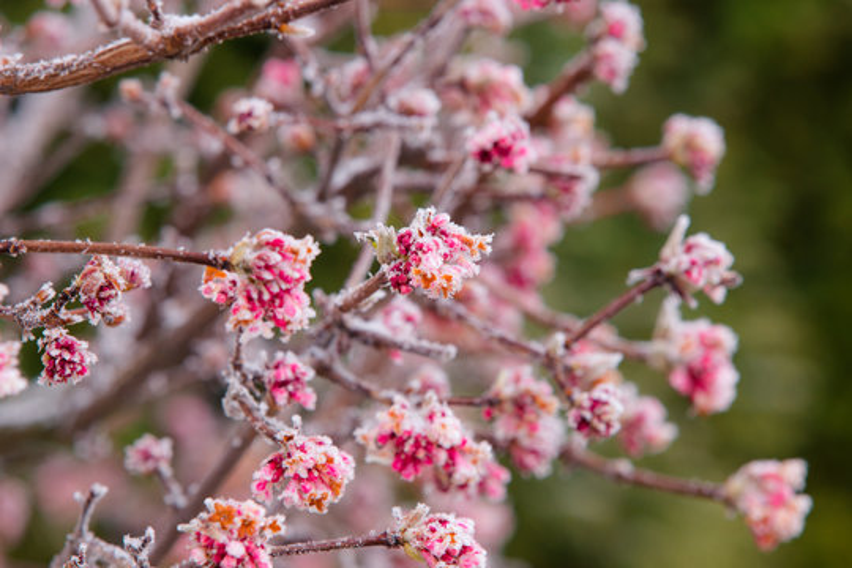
The z-distance from the camera to the thin stem near 642,475 is 53.9 cm.
Of pixel 598,404 and the twig near 338,545, the camera is closer to the twig near 338,545.
The camera's distance to pixel 600,428 comes out to 45.3 cm.
In camera coordinates, pixel 426,229 has a depth of 38.0 cm.
Going straight from the twig near 338,545 to pixel 598,404 covers 12.5 cm.
Along the camera's viewing axis, pixel 264,254 is 37.6 cm out.
The segment joining pixel 600,428 and the thin stem near 642,475 has a length of 9.8 cm.
The straight-line distance between pixel 426,229 and pixel 264,254 is 5.3 cm.
